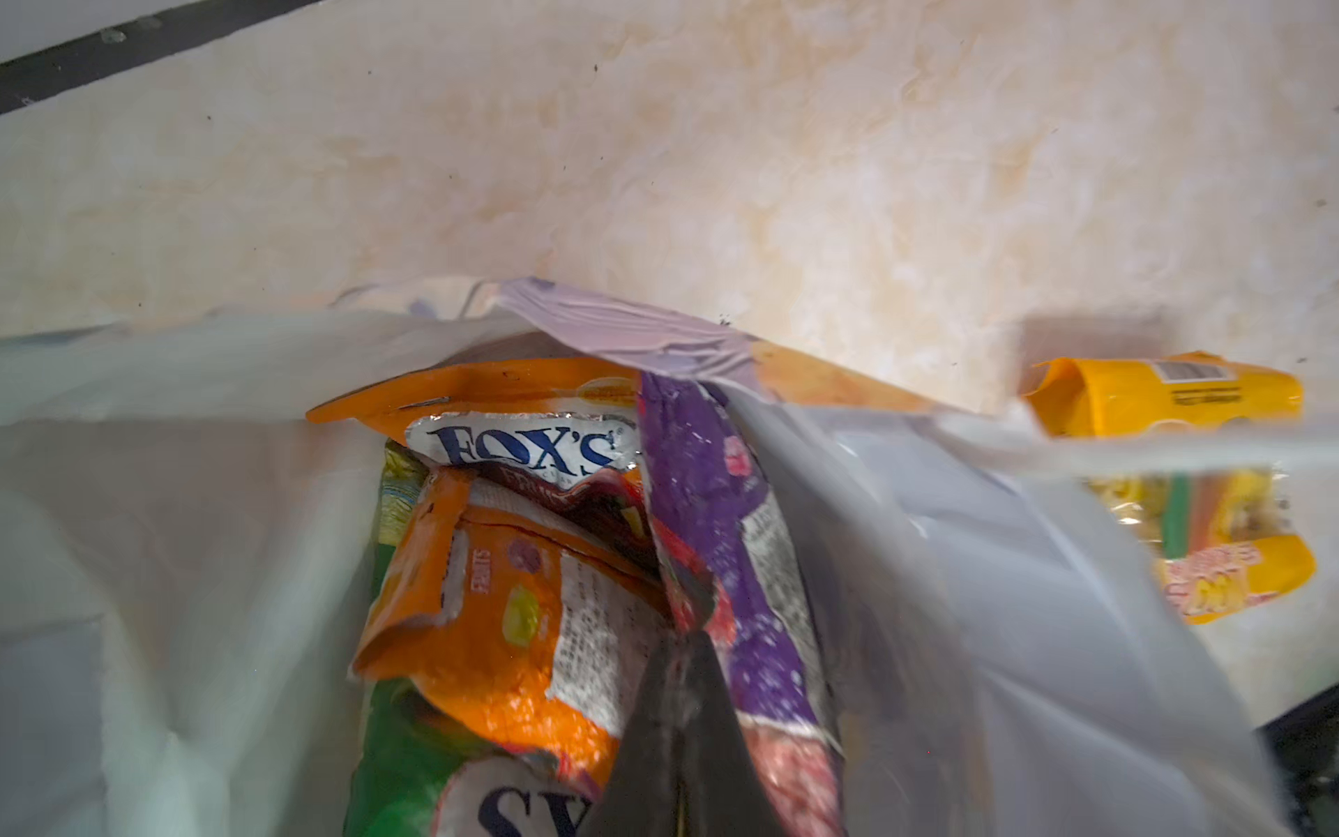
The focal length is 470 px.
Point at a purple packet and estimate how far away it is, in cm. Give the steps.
Location: (724, 508)
Opposite edges: (677, 622), (804, 589)
Apparent size = √((804 - 677)² + (622 - 589)²) = 131 px
True size ≈ 3.4 cm
Distance from the camera = focal length × true size / apparent size = 470 × 3.4 / 131 = 12.2 cm
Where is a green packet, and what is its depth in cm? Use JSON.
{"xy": [392, 762], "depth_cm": 12.9}
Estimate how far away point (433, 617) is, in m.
0.11
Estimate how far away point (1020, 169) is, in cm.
34.9
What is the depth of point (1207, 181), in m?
0.36
